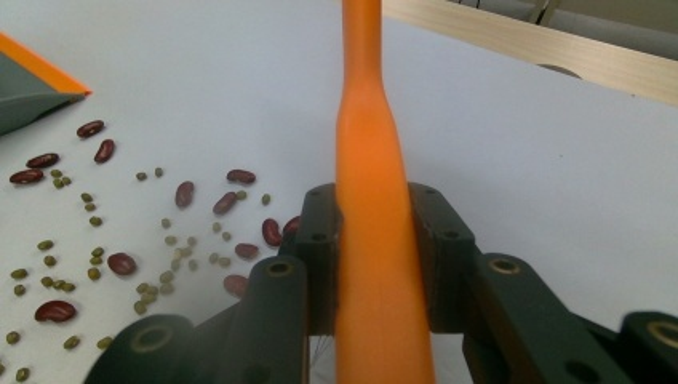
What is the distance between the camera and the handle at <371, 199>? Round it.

That's 3 inches.

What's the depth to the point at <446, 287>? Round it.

Somewhere near 3 inches.

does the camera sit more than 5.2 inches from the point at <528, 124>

Yes.

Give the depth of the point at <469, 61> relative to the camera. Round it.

Depth: 10 inches.

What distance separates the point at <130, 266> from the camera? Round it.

6 inches from the camera.

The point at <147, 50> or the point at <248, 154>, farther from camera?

It would be the point at <147, 50>.

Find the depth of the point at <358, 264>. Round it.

That's 3 inches.

